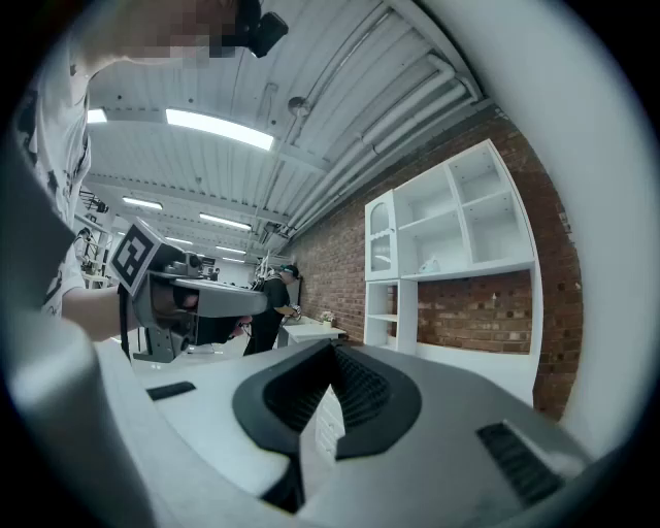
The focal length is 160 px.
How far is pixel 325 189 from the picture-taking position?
211.2 centimetres

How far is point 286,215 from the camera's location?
137.98 inches

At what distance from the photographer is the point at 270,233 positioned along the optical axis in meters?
3.927

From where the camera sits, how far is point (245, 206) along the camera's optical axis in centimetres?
309.0

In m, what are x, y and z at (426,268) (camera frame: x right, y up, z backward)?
(0.535, -0.037, -0.794)

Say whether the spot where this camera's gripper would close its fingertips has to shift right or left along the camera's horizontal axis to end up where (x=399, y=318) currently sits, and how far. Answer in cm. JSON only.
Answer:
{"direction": "right", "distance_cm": 41.2}

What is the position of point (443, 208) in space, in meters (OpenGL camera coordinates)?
(0.783, 0.370, -0.912)

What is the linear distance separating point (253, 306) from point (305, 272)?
9.292 ft

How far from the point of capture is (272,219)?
11.067 feet

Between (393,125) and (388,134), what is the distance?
10.3 cm

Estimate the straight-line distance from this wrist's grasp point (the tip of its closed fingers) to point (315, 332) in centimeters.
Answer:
160.2

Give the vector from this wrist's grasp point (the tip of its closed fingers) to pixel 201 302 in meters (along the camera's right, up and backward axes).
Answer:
(-0.127, 0.011, -0.025)

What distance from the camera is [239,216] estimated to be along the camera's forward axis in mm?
3482

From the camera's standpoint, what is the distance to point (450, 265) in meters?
0.845

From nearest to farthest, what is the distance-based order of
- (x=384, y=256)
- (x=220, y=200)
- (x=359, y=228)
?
1. (x=384, y=256)
2. (x=359, y=228)
3. (x=220, y=200)

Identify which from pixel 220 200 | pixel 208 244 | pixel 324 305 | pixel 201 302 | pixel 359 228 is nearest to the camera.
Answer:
pixel 201 302

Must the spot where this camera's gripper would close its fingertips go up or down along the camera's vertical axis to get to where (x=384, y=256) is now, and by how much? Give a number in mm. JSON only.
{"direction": "up", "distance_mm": 93}

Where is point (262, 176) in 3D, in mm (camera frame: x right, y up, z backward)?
(-1124, 1400, -2250)

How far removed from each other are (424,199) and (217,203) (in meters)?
3.673

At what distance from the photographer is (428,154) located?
3.630 ft

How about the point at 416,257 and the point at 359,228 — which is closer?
the point at 416,257

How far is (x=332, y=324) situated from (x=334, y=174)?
181.1cm

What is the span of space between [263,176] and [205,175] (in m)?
1.121

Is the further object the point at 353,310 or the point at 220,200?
the point at 220,200

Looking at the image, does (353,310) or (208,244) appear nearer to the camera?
(353,310)

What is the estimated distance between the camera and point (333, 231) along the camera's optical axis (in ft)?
7.653

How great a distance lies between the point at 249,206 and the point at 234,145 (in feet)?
5.415
